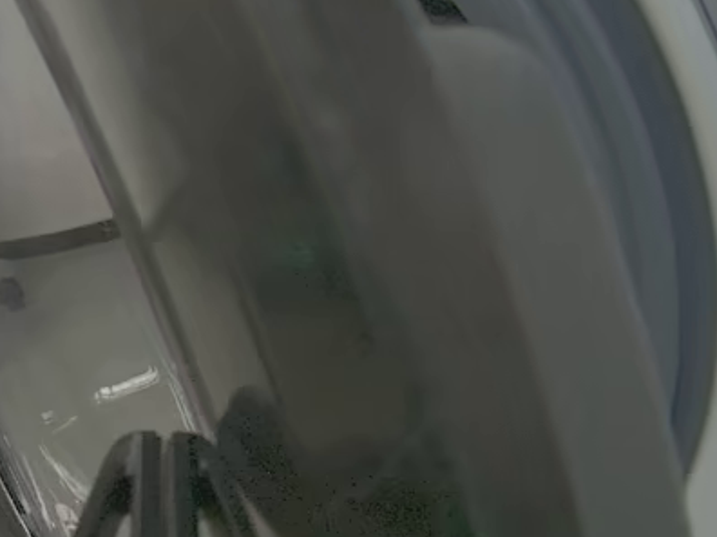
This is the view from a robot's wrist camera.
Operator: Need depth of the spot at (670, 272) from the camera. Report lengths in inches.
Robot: Roughly 9 inches
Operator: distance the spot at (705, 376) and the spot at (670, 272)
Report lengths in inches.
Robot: Roughly 1 inch
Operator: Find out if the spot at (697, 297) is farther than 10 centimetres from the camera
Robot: Yes
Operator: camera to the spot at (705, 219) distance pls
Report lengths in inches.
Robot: Roughly 8 inches
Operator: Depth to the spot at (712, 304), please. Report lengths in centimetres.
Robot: Roughly 22 centimetres
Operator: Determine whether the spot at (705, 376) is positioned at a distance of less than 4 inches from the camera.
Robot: No
